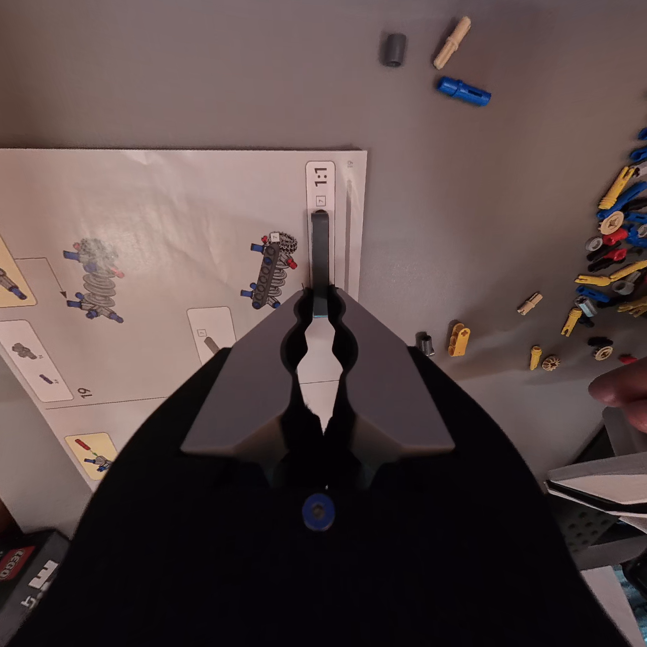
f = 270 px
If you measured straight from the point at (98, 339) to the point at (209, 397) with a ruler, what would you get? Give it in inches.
about 5 in
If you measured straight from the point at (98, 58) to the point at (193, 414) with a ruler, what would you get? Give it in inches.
about 5 in
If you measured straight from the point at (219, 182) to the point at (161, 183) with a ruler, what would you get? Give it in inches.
about 1 in
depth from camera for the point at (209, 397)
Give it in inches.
about 3 in
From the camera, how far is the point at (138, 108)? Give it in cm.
about 11 cm
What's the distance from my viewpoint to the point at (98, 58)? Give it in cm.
about 10 cm
